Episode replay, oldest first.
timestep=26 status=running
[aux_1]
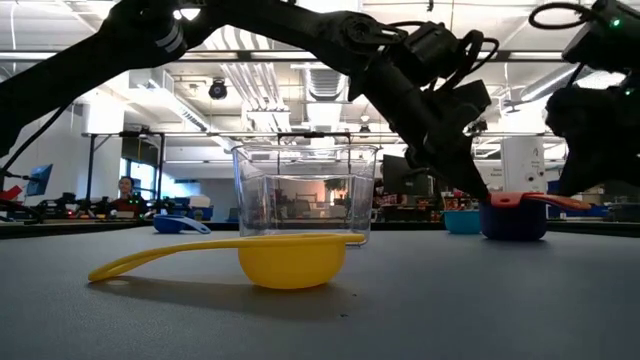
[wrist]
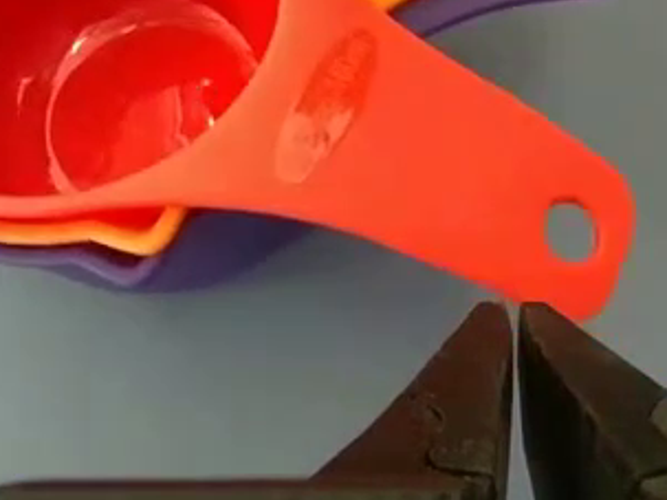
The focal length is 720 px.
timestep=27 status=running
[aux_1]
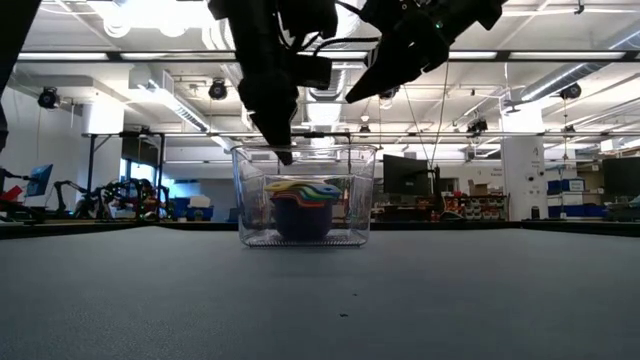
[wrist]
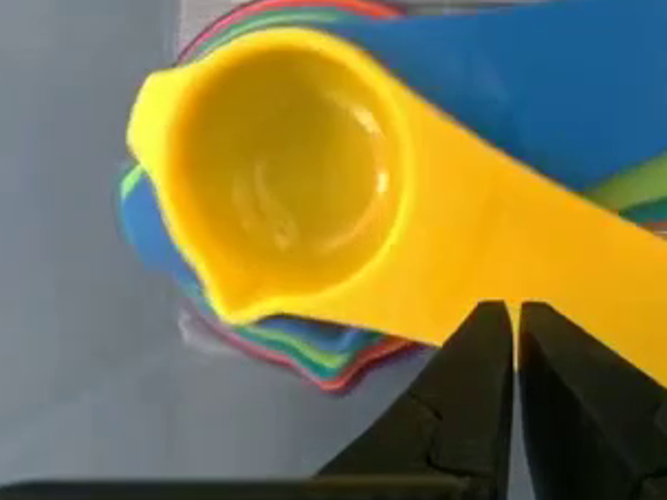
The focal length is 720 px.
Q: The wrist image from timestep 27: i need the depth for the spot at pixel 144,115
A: 15.0 centimetres
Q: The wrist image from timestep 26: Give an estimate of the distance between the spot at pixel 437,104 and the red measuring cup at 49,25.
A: 8.5 centimetres
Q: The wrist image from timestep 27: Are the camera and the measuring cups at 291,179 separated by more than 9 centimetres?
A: yes
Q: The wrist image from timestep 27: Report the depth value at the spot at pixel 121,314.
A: 25.1 centimetres
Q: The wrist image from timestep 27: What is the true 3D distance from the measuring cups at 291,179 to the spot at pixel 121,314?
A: 12.3 centimetres
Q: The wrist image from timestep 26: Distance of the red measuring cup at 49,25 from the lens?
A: 15.2 centimetres
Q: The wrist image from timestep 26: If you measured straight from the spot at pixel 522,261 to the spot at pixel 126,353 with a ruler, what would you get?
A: 9.6 centimetres
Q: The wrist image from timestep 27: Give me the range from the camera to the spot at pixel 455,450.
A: 6.2 centimetres
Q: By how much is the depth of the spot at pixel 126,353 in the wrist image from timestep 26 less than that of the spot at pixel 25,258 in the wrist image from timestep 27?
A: 9.0 centimetres
